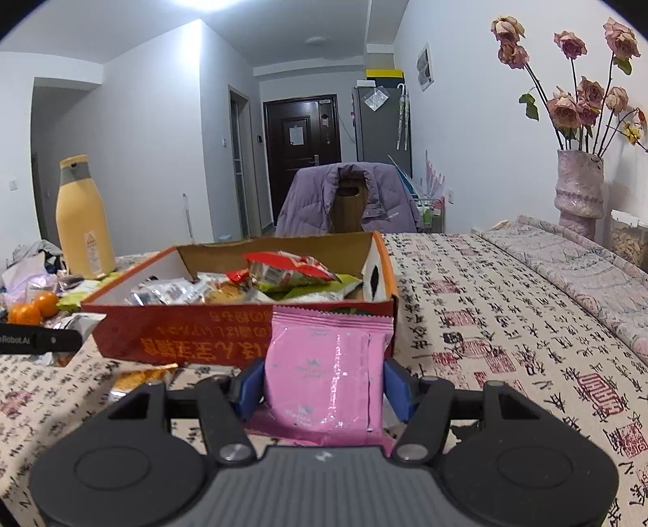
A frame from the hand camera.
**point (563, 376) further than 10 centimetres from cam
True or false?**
True

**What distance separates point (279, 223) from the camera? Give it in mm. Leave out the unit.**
1300

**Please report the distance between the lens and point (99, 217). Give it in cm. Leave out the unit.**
55.7

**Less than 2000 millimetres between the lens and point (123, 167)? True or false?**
False

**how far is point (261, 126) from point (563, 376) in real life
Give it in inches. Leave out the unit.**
192.4

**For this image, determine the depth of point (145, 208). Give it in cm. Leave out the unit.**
263.3

